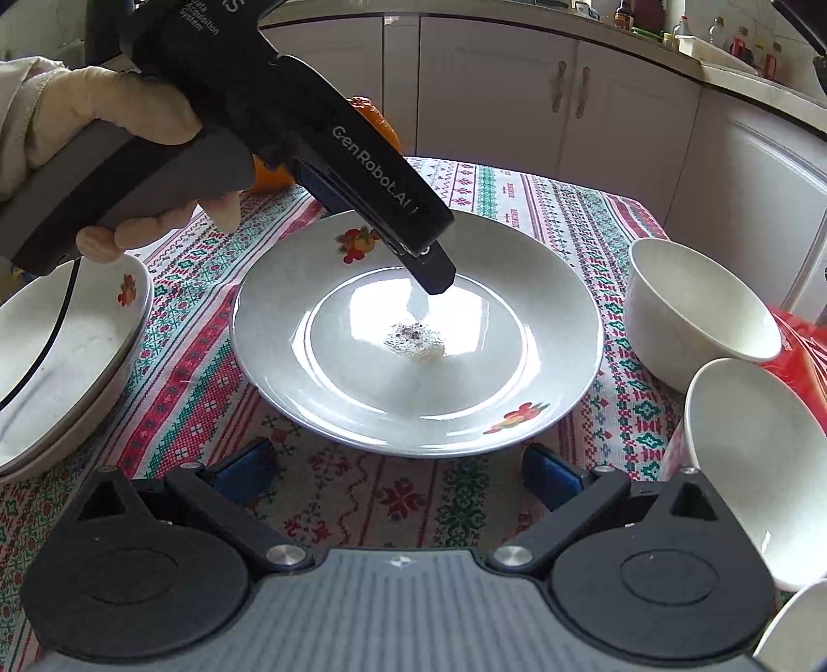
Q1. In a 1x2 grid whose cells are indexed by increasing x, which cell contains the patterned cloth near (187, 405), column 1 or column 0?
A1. column 0

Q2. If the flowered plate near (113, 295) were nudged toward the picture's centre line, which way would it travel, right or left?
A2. right

